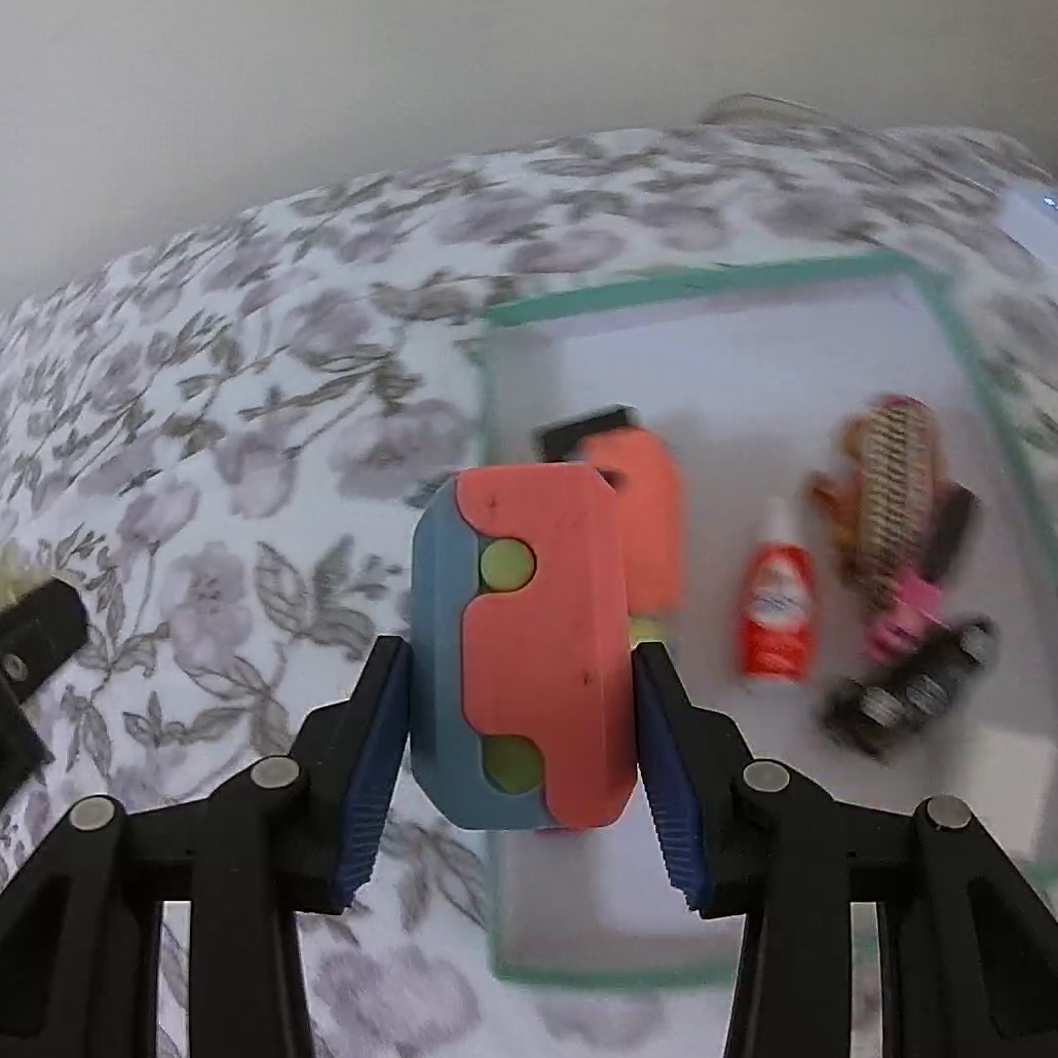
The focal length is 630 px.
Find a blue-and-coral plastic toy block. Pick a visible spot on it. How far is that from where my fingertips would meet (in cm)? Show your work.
Where the fingertips would meet: pixel (518, 663), depth ≈ 12.9 cm
Blue-and-coral plastic toy block: pixel (523, 649), depth ≈ 10.6 cm
Ahead = object depth - fingertip depth = 10.6 - 12.9 = -2.3 cm
Right of the fingertips ≈ 0.1 cm
Down from the fingertips ≈ -0.9 cm
Total distance = √(ahead² + right² + down²) = √((-2.3)² + 0.1² + (-0.9)²) = 2.5 cm
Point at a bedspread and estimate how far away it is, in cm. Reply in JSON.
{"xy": [215, 423], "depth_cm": 35.8}
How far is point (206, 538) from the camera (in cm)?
31.3
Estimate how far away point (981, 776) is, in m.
0.15
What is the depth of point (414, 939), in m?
0.19
